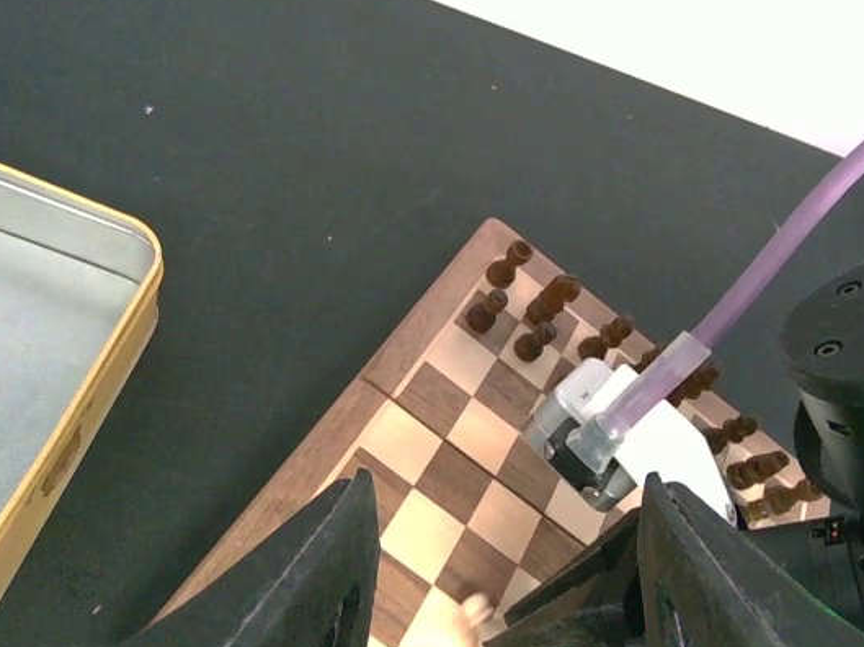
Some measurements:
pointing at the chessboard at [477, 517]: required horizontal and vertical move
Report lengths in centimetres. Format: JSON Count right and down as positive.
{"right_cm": -1.7, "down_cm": 15.1}

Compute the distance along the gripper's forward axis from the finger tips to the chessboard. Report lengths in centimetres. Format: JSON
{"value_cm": 15.2}

